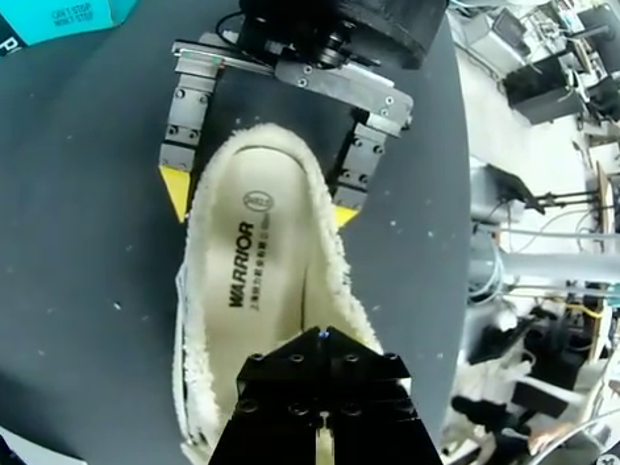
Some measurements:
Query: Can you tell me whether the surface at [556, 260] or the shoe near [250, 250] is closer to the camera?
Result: the shoe near [250, 250]
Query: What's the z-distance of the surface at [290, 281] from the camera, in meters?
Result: 0.168 m
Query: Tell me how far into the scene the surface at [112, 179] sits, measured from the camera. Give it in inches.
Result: 6.2 in
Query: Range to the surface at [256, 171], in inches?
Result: 6.2 in
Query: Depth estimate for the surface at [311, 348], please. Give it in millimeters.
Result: 91 mm
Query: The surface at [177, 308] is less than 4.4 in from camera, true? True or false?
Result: false
